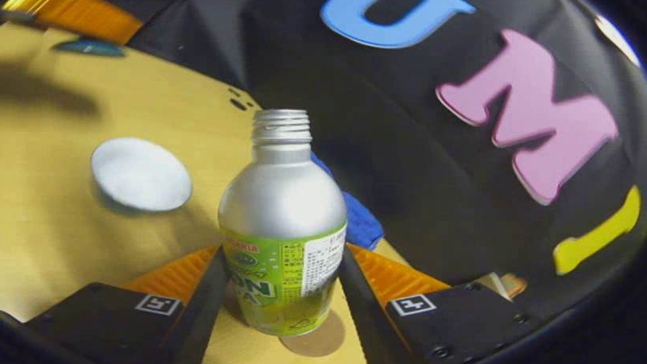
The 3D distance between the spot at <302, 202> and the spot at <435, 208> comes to forty-five centimetres.
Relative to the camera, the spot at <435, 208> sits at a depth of forty-seven centimetres.
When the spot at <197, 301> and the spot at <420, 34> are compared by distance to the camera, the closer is the spot at <197, 301>.
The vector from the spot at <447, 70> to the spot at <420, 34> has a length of eleven centimetres.
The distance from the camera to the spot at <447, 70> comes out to forty centimetres.
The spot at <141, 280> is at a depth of eight centimetres.
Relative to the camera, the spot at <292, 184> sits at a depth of ten centimetres.
